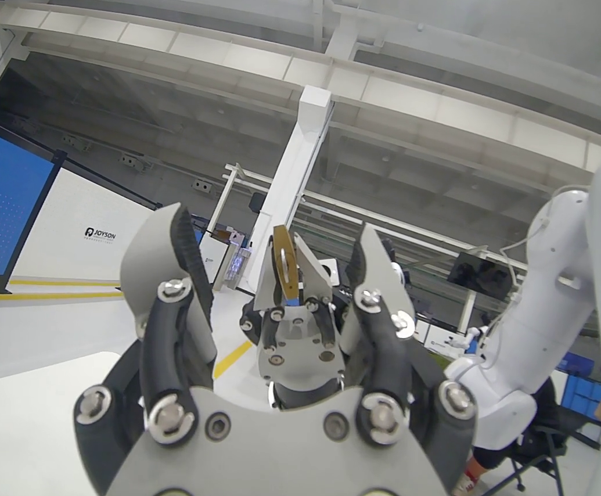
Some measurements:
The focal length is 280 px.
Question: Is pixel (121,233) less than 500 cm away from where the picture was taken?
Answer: yes

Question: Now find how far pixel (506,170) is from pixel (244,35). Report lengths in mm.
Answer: 8156 mm

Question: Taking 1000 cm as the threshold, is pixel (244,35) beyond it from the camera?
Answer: no

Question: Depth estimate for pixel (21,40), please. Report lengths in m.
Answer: 7.949 m

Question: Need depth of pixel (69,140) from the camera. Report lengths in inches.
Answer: 387.6 in

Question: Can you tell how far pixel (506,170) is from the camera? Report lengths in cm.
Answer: 709.9 cm

